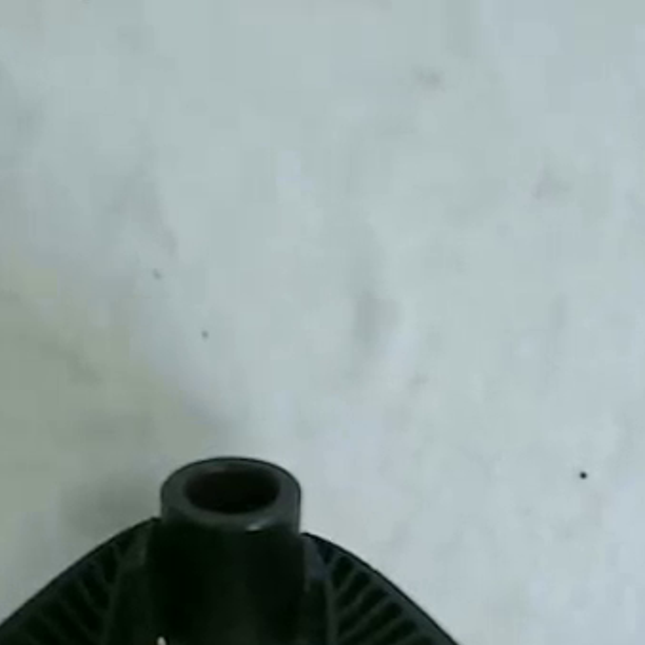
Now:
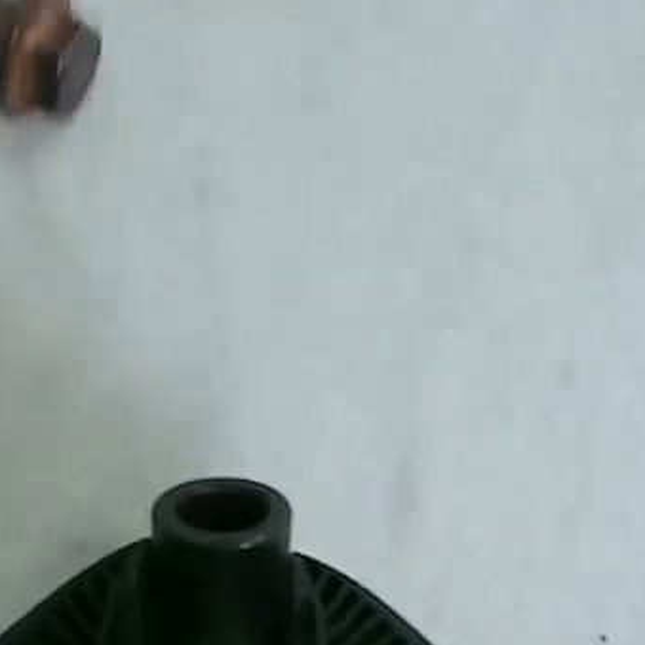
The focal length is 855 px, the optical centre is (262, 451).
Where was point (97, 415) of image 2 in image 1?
[22, 265]
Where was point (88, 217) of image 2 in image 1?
[0, 32]
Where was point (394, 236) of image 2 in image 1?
[354, 53]
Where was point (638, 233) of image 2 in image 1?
[634, 47]
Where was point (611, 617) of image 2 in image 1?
[587, 482]
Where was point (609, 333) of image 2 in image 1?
[597, 167]
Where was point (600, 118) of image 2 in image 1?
out of view
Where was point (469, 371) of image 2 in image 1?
[438, 212]
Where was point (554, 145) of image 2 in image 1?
out of view
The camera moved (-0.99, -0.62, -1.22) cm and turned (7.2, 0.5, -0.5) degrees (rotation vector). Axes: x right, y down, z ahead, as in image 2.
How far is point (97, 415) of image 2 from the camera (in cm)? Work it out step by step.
In image 1: (22, 265)
Lens distortion: small
With the camera's turn undone = (22, 265) rotated by (-7.2, -0.5, 0.5) degrees = (20, 373)
Disparity in x = 20 − 97 = -77 px
Pixels from centre = 20 − 262 = -242 px
Depth = (focal length × move right − pixels from centre × move ahead) / disparity = (855 × (-0.99) − (-242) × (-1.22)) / (-77) = (-846.45 − 295.24) / (-77) = -1141.69 / (-77) = 14.8 cm
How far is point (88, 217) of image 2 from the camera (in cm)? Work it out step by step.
In image 1: (0, 32)
Lens distortion: small
With the camera's turn undone = (0, 32) rotated by (-7.2, -0.5, 0.5) degrees = (8, 155)
Disparity in x = 8 − 88 = -80 px
Pixels from centre = 8 − 262 = -254 px
Depth = (focal length × move right − pixels from centre × move ahead) / disparity = (855 × (-0.99) − (-254) × (-1.22)) / (-80) = (-846.45 − 309.88) / (-80) = -1156.33 / (-80) = 14.5 cm
